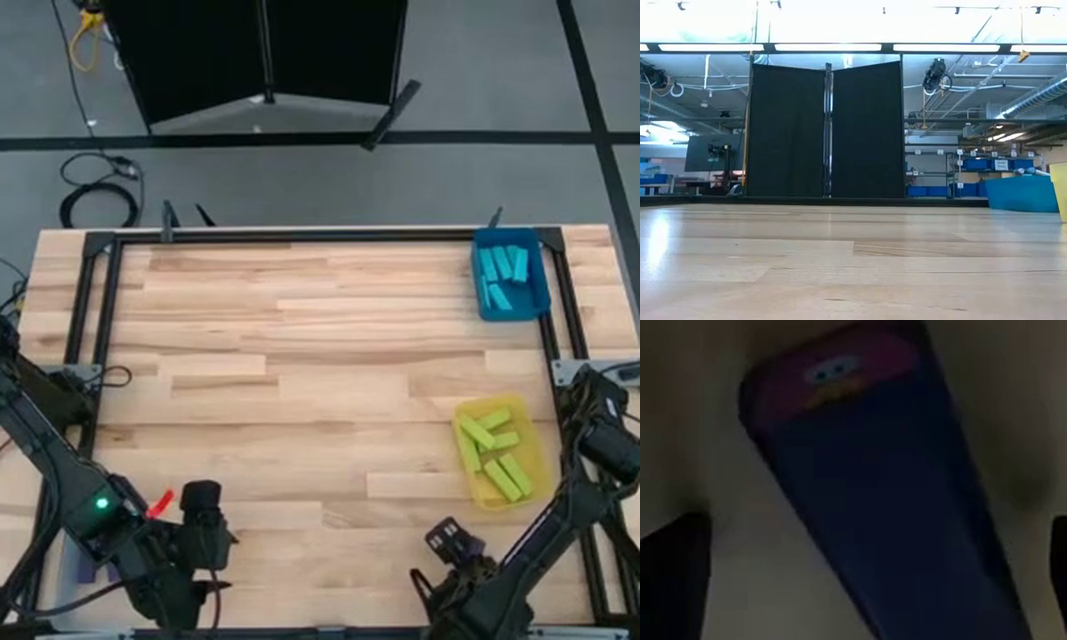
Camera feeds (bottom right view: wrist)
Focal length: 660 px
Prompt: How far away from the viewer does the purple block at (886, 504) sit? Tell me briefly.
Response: It's about 0.089 meters away.

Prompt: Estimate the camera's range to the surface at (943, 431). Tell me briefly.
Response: Around 0.084 meters.

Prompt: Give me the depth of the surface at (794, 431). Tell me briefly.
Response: The surface at (794, 431) sits about 0.080 meters away.

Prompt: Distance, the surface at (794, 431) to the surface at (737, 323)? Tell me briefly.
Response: About 0.015 meters.

